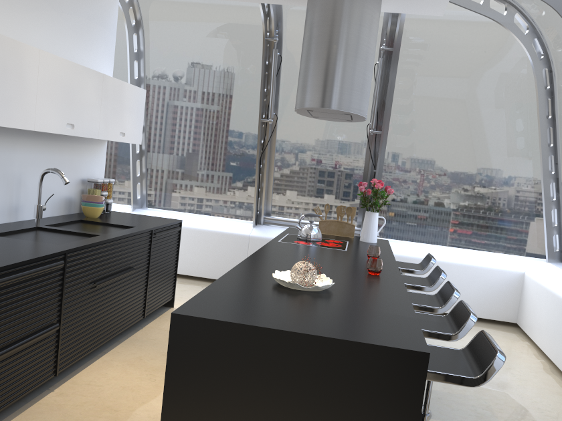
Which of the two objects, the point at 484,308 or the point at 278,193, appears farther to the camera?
the point at 278,193

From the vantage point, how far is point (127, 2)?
6425 mm

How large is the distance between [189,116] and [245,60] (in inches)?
37.7

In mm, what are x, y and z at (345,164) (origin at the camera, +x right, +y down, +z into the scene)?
(752, -533, 6951)

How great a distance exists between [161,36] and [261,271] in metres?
4.27

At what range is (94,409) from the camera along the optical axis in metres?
3.29

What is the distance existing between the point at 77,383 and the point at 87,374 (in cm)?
17

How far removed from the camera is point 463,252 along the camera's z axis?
22.3ft

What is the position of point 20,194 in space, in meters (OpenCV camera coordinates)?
(-1.91, -0.12, 4.31)

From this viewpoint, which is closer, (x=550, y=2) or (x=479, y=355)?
(x=479, y=355)

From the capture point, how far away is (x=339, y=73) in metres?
4.49

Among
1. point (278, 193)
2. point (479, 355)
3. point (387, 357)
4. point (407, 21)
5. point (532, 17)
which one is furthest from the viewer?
point (278, 193)

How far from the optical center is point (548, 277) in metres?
5.97

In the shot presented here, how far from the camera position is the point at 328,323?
246 cm

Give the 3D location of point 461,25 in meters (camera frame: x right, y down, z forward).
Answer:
(1.82, -1.87, 6.08)

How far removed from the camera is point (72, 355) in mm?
3670

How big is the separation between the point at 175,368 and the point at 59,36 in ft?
10.8

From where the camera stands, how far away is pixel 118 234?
4.22 meters

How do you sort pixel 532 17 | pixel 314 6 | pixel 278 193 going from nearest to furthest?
pixel 314 6 → pixel 532 17 → pixel 278 193

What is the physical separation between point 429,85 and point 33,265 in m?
4.78

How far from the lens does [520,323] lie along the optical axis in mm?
6368

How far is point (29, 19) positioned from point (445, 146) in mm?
4438

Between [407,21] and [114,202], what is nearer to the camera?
[407,21]
